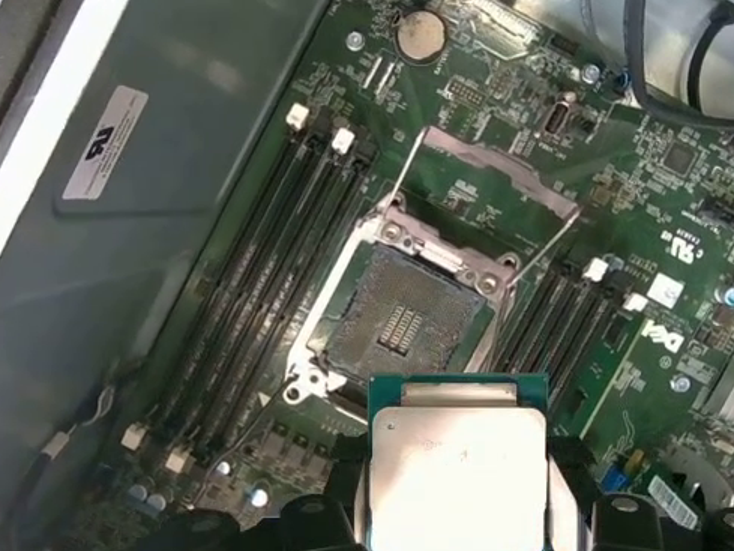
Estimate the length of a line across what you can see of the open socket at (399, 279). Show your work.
Physical size ≈ 7.6 cm
Edge pixels: (344, 245), (493, 338)
Size in the image = √((493 - 344)² + (338 - 245)²) = 176 px
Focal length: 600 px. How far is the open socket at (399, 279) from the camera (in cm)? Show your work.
Depth = focal length · physical size / size in the image = 600 · 7.6 / 176 = 25.9 cm
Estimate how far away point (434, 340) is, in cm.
25.7
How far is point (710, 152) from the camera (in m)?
0.26
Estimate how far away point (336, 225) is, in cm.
25.4
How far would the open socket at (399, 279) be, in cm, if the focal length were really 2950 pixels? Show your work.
Depth = focal length · physical size / size in the image = 2950 · 7.6 / 176 = 127.4 cm
